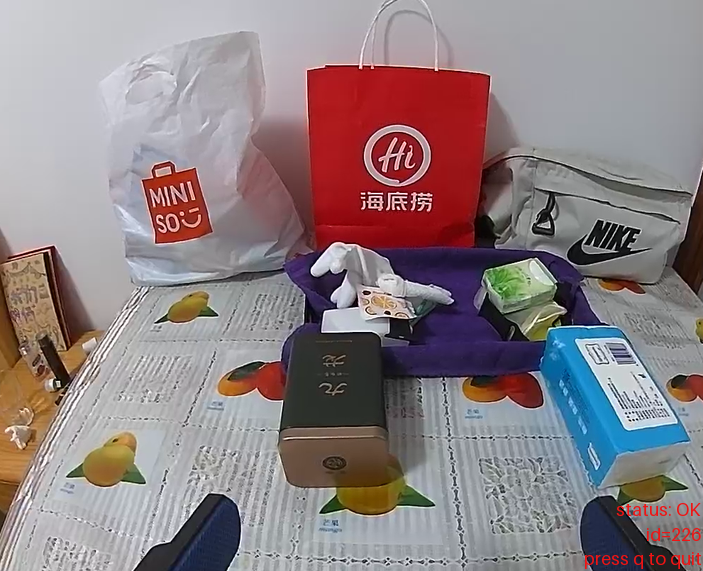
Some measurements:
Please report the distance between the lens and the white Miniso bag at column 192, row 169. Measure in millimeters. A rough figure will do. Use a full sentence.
Looking through the camera, the white Miniso bag at column 192, row 169 is about 482 mm away.
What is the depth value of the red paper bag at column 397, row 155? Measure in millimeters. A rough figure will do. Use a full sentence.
From the look of it, the red paper bag at column 397, row 155 is 555 mm from the camera.
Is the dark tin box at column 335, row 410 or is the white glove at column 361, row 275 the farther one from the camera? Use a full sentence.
Ranking the dark tin box at column 335, row 410 and the white glove at column 361, row 275 by depth, the farther comes out as the white glove.
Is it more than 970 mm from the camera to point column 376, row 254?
No
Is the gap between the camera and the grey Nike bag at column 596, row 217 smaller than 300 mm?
No
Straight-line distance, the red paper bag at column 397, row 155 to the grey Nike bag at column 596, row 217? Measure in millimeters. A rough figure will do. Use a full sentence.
A straight line from the red paper bag at column 397, row 155 to the grey Nike bag at column 596, row 217 would be 295 mm long.
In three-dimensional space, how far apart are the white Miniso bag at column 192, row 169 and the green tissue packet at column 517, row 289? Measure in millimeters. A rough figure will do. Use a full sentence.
The white Miniso bag at column 192, row 169 and the green tissue packet at column 517, row 289 sit about 402 mm from each other.
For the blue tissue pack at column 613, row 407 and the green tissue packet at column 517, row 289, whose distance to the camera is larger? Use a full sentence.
As for the blue tissue pack at column 613, row 407 and the green tissue packet at column 517, row 289, the farther away is the green tissue packet.
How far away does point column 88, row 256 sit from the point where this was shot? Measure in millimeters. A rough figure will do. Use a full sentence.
Point column 88, row 256 appears at a camera distance of 759 mm.
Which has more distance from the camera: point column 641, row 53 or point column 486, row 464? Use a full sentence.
In this photo, of point column 486, row 464 and point column 641, row 53, the more distant one is point column 641, row 53.
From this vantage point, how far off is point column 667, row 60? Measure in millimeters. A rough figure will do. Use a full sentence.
From where the picture was taken, point column 667, row 60 is about 543 mm away.
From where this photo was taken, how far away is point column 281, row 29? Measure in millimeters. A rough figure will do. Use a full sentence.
Point column 281, row 29 sits 575 mm from the camera.
